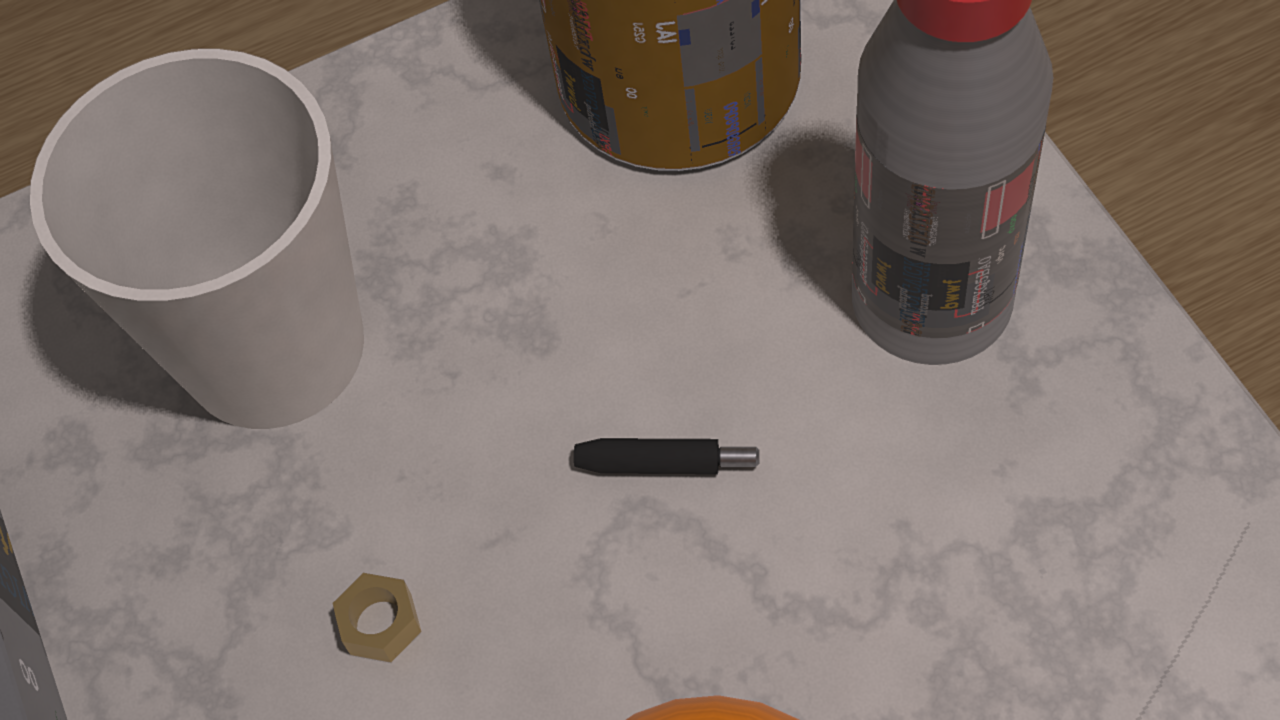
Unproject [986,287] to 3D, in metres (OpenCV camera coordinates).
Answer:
(0.089, -0.019, 0.473)

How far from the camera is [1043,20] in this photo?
131.1 centimetres

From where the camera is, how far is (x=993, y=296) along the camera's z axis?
48.0cm

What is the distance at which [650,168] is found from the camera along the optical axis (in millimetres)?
539

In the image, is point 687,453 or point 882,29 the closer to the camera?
point 882,29

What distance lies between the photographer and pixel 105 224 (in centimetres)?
47.9

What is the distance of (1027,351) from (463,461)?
0.16 meters

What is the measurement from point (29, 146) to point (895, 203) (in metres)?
1.03

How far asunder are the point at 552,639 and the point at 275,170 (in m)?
0.15

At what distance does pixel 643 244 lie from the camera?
1.742 feet

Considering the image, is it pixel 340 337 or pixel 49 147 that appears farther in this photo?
pixel 340 337

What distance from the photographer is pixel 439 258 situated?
535 millimetres

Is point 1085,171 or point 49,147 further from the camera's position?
point 1085,171

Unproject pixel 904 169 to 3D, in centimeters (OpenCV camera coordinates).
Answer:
(6.2, -4.5, 42.9)

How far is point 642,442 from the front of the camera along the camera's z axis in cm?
49.0

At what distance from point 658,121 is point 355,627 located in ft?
0.53

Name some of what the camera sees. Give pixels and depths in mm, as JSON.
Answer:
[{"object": "plug", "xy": [661, 456], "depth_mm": 487}]

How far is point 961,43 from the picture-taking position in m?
0.40
